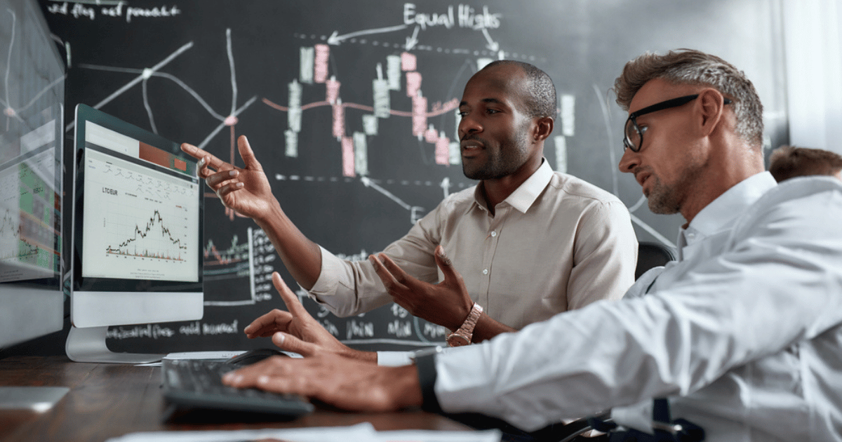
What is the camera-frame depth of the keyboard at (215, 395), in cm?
49.8
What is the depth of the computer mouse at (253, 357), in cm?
99.7
